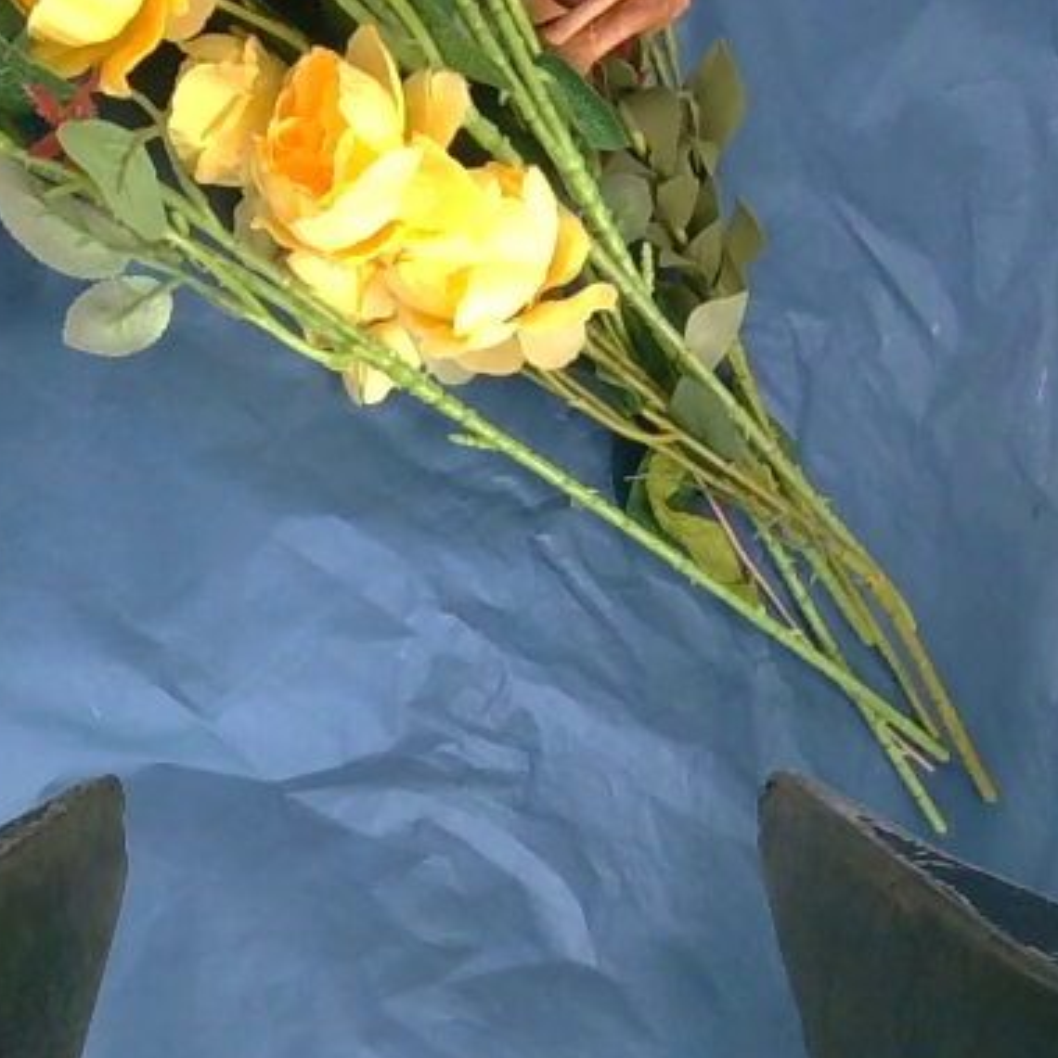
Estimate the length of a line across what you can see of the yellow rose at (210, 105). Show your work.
Actual size ≈ 2.2 cm
Opposite edges: (174, 95), (266, 121)
Size in the image = √((266 − 174)² + (121 − 95)²) = 96 px
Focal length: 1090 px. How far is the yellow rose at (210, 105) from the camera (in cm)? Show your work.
Depth = focal length × actual size ÷ size in the image = 1090 × 2.2 ÷ 96 = 25.0 cm
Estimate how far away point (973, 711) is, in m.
0.447
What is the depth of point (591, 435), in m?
0.361
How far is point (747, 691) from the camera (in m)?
0.390
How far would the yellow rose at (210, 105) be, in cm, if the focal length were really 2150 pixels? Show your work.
Depth = focal length × actual size ÷ size in the image = 2150 × 2.2 ÷ 96 = 49.3 cm
